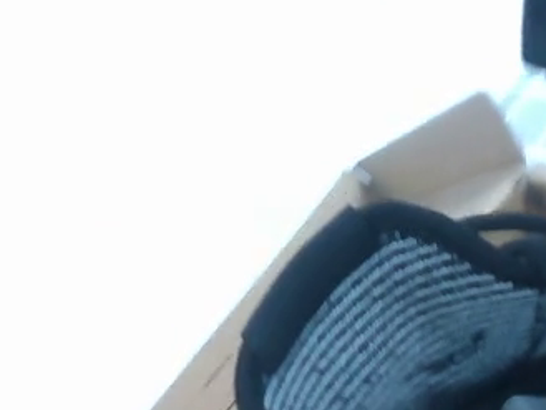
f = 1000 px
Question: What's the camera-distance offset of pixel (360,102) beyond pixel (30,349)?
Answer: ~94 millimetres.

Question: what is distance of pixel (32,178) to the camera
Answer: ~586 millimetres.

Question: How far away from the viewer does pixel (204,294) sit?
Answer: ~669 millimetres.

Question: Along the viewing direction, how far away is pixel (415,107)?
Answer: ~729 millimetres.

Question: Estimate the distance between the camera and pixel (39,103).
Answer: ~579 millimetres.

Question: Find the distance between pixel (180,324) and the camera.
Answer: ~663 millimetres.

Question: How far are pixel (360,102) and pixel (39,103) from each other?
Answer: ~231 millimetres.

